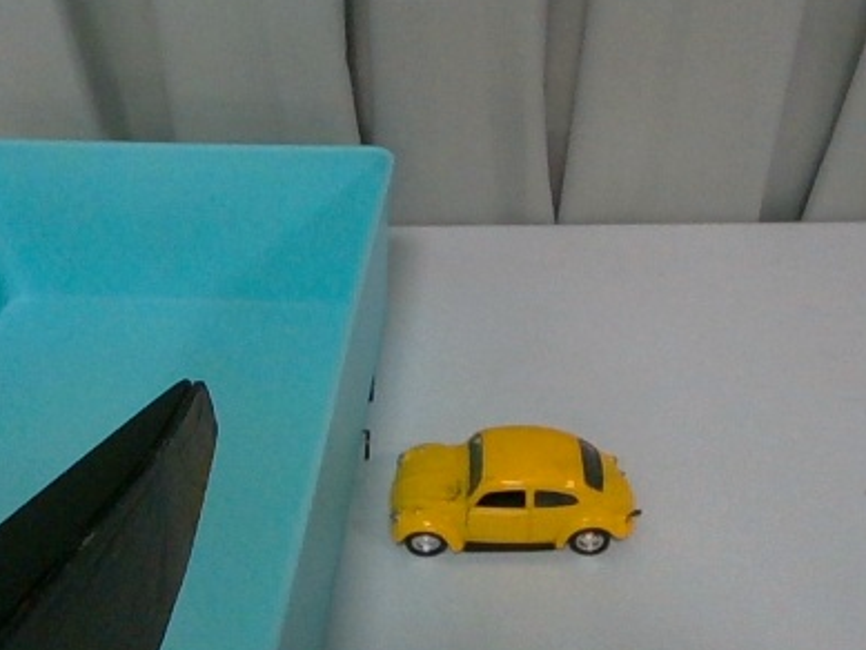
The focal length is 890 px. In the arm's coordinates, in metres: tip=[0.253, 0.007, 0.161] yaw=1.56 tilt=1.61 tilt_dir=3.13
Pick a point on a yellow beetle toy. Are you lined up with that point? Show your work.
Yellow beetle toy: pixel (513, 490)
Where the gripper would land if it went straight down: below the image
Error right in the image ~ 0.012 m
Error up in the image ~ 0.179 m
Image right, in the arm's axes = (cos(yaw), sin(yaw)) = (cos(1.56), sin(1.56)) = (0.011, 1.000)
Image up, in the arm's axes = (-sin(yaw), cos(yaw)) = (-1.000, 0.011)
Move = error right * image right + error up * image up = 0.012 * (0.011, 1.000) + 0.179 * (-1.000, 0.011) = (-0.179, 0.014) m
Target = tip + move = (0.253, 0.007) + (-0.179, 0.014) = (0.074, 0.021) m
Length of the move = sqrt((-0.179)**2 + 0.014**2) = 0.180 m
Lined up (within 0.02 m)? 0.180 >= 0.02, so no
